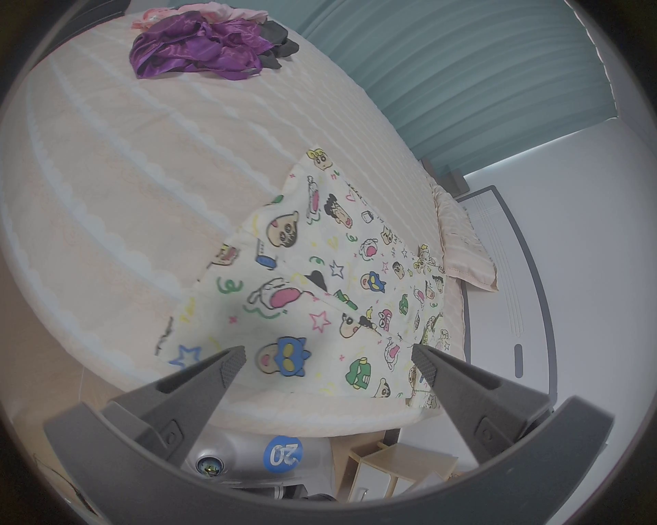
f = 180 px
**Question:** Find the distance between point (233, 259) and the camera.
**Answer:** I'd say 145 millimetres.

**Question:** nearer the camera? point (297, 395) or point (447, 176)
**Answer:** The nearer one is point (297, 395).

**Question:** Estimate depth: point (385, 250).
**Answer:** It's about 347 millimetres away.

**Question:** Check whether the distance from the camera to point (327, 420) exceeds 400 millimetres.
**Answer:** No.

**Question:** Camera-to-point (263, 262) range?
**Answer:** I'd say 165 millimetres.

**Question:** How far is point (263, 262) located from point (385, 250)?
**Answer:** That's roughly 256 millimetres.

